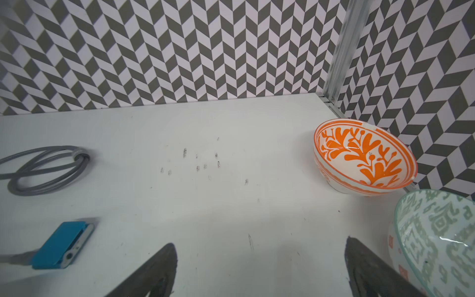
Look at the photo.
### Sideways move to line up with the green bowl @ (x=442, y=239), please. I need it in metres.
right by 0.194

### right of the claw: the orange bowl @ (x=364, y=156)?
yes

### Work out how far the green bowl @ (x=442, y=239) is from the camera's viewpoint. I need it in metres. Leave out the unit.
0.170

### How far ahead of the fingertips, in the direction they point, is the orange bowl @ (x=364, y=156) in metres? Leave out the unit.
0.175

